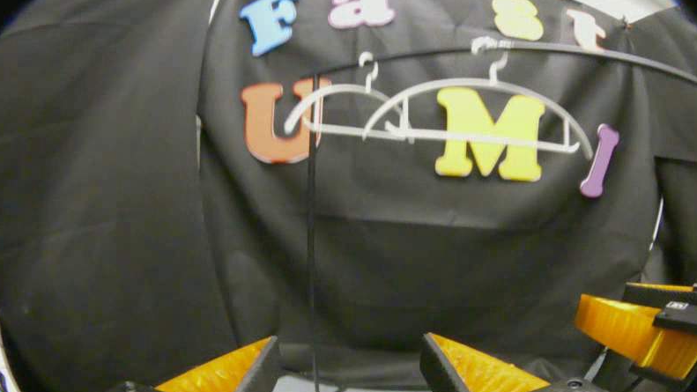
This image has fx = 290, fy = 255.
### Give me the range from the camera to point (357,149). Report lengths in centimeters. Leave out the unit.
81

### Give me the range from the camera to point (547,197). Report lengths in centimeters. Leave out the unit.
70

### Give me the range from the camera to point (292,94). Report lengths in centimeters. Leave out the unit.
83

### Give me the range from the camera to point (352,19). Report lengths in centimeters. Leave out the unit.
74

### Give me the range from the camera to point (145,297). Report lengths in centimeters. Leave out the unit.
66

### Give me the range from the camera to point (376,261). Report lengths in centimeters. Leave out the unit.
85

